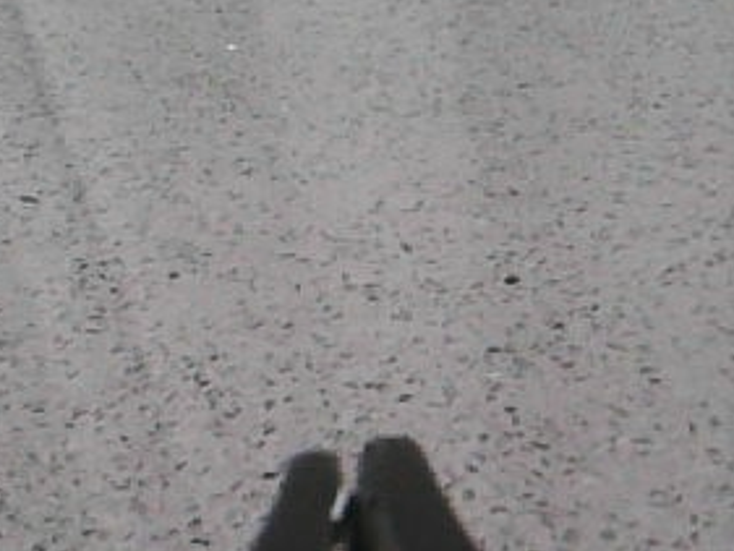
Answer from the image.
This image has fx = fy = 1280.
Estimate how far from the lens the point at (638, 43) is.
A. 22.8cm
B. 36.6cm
B
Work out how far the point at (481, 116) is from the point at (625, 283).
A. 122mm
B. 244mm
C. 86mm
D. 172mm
C
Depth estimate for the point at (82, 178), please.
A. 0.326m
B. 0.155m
A
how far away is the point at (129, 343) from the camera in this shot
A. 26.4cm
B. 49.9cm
A
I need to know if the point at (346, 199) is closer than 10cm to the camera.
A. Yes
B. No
B
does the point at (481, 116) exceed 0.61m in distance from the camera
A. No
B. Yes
A
